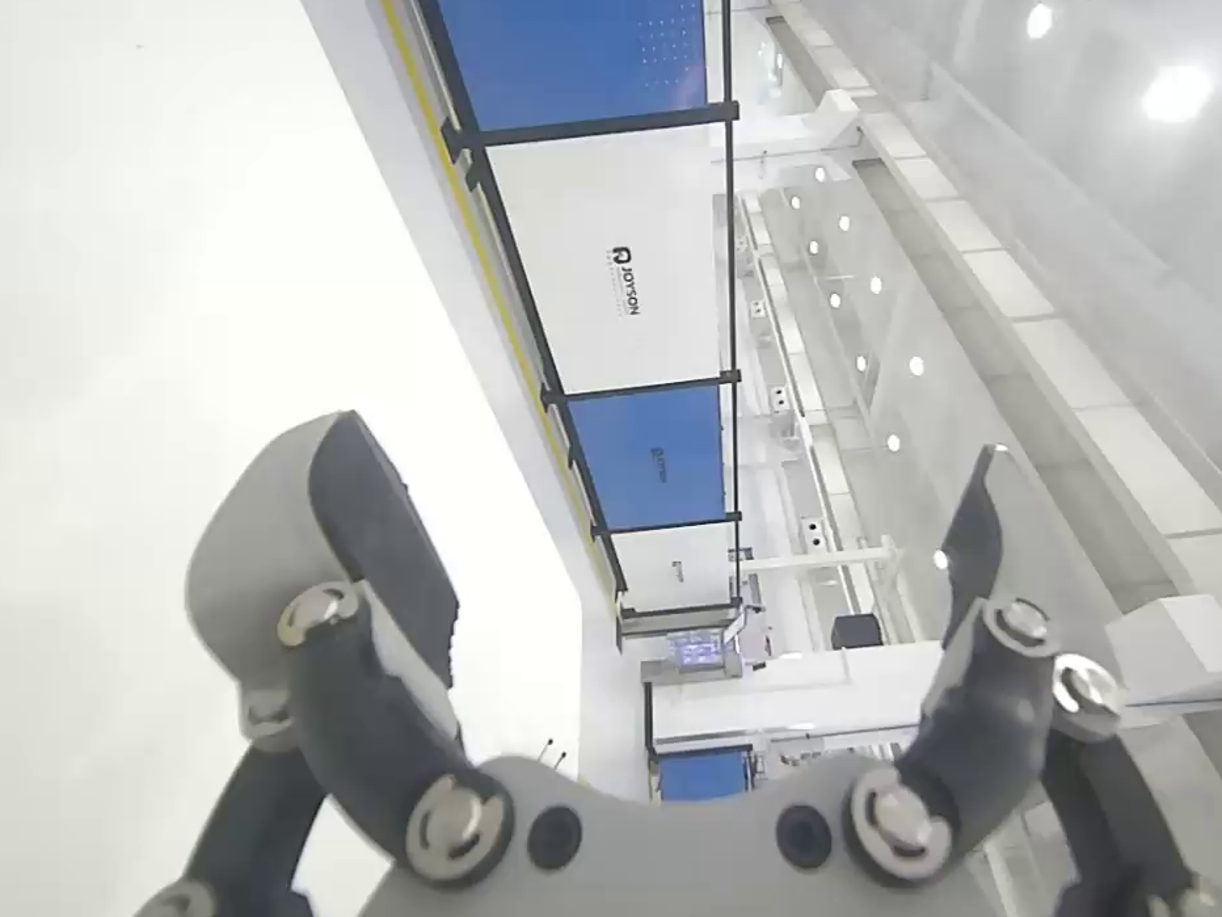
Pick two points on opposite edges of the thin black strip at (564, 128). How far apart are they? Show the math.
Real size ≈ 86.9 cm
Edges: (447, 141), (738, 110)
Size in the image = √((738 - 447)² + (141 - 110)²) = 293 px
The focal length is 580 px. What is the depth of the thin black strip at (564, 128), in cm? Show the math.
Depth = focal length × real size / size in the image = 580 × 86.9 / 293 = 172.0 cm
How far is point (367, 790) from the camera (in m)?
0.065
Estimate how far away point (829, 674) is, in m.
3.388
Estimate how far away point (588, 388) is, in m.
2.277
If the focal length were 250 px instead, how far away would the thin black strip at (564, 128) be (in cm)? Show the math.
Depth = focal length × real size / size in the image = 250 × 86.9 / 293 = 74.1 cm
